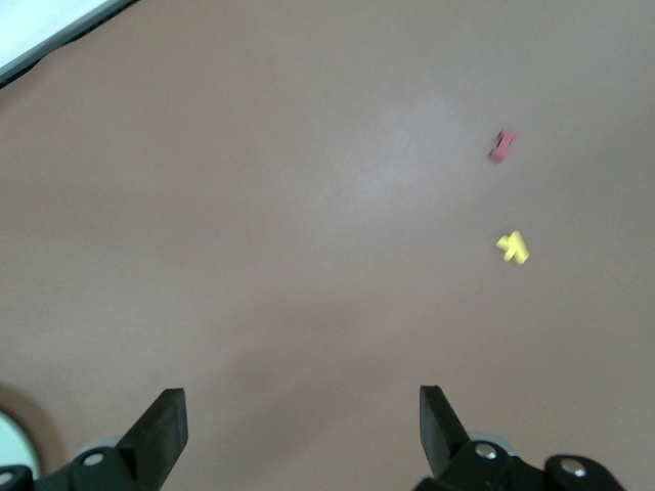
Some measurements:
To bring the tool in line with the red squiggle near (501, 145), nudge it right.
The depth at the red squiggle near (501, 145) is 17.2 in.
In the wrist view, the vertical jog that puts the tool tip in line with the red squiggle near (501, 145) is 5.5 in up.
